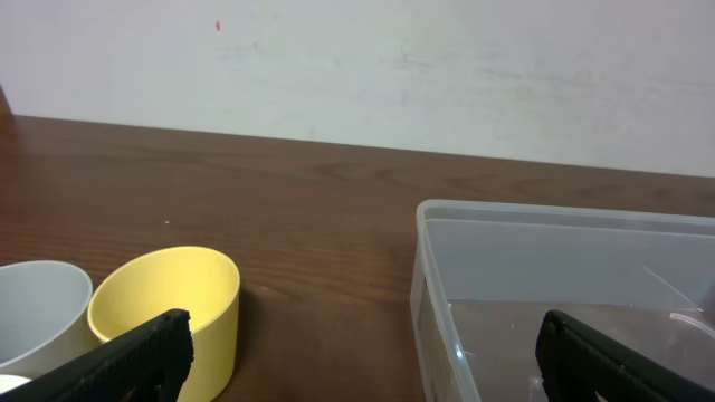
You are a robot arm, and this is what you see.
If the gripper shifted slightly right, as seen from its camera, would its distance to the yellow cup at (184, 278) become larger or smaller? larger
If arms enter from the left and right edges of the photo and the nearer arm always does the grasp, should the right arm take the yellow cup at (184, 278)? no
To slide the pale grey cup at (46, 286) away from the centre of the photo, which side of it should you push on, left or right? right
